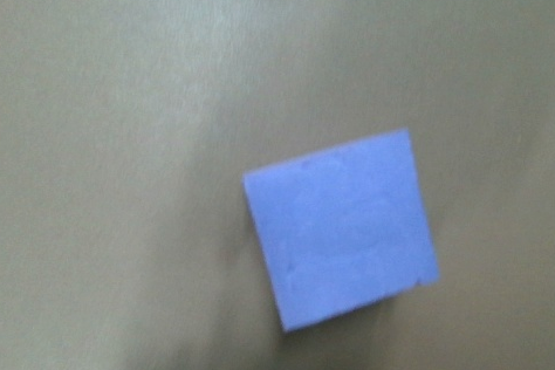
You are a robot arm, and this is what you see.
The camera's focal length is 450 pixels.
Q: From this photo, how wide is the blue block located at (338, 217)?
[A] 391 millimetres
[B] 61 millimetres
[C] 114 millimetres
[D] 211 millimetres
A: B
